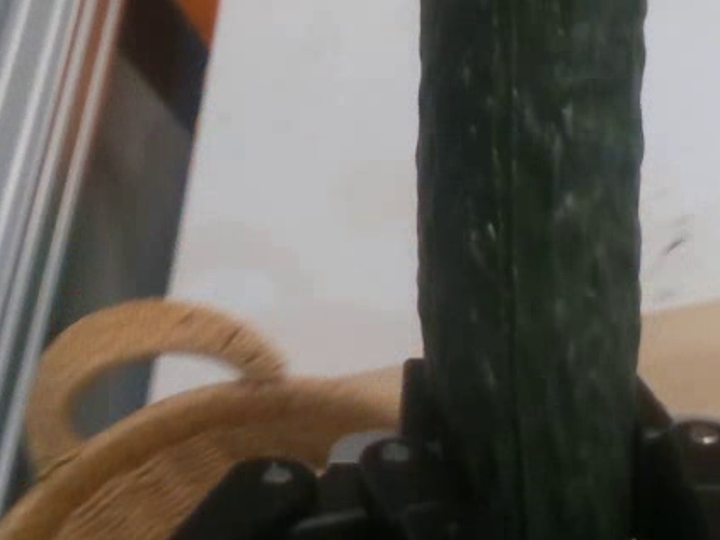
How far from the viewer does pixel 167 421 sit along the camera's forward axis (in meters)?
0.416

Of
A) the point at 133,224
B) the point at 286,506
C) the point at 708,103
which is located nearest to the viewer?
the point at 286,506

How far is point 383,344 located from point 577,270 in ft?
1.189

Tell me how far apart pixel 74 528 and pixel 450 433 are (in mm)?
332

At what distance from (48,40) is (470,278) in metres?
0.666

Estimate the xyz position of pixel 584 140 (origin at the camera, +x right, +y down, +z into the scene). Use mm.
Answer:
(28, -16, 131)

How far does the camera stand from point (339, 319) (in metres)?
0.508

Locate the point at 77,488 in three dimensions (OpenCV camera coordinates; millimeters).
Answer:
(-115, 89, 422)

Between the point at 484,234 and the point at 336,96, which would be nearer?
the point at 484,234

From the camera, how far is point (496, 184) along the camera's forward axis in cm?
13.3

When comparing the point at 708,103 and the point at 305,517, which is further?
the point at 708,103

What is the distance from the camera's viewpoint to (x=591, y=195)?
0.436 feet

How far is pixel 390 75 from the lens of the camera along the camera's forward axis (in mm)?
559

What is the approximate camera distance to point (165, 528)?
1.497 feet

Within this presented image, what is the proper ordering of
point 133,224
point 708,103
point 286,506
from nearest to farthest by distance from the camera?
point 286,506 → point 708,103 → point 133,224

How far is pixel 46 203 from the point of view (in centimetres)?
69.8

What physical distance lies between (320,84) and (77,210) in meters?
0.244

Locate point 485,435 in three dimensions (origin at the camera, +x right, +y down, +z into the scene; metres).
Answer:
(0.017, 0.022, 0.138)

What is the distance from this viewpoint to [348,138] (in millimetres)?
553

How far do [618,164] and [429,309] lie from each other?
1.25 inches

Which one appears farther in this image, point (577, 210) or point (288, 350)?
point (288, 350)

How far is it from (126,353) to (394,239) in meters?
0.175

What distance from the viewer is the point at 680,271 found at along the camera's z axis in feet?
1.522
